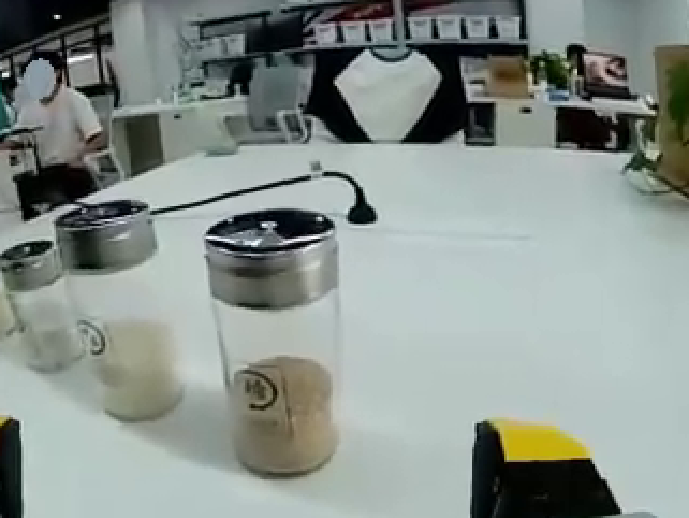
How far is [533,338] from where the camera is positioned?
0.31m

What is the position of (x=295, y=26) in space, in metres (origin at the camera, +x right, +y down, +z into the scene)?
(-0.356, -1.983, 3.524)

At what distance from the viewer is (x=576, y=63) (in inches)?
104.89

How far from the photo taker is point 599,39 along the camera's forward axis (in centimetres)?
393.4

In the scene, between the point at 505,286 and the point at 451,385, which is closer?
the point at 451,385

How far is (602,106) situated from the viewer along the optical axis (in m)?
2.35

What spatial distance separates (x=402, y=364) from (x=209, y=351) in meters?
0.13

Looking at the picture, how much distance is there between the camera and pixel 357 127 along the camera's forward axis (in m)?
1.26

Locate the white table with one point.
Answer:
(636,353)

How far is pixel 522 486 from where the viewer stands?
3.23 inches

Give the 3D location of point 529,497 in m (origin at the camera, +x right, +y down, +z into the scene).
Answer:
(0.040, 0.048, 0.078)

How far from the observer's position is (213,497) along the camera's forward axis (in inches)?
7.47

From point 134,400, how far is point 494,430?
0.662 feet

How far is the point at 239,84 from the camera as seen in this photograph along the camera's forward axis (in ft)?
16.48

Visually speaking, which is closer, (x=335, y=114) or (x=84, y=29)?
(x=335, y=114)

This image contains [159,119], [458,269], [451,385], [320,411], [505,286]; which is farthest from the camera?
[159,119]

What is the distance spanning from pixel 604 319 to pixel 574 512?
0.30 m

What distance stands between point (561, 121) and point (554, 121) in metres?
0.12
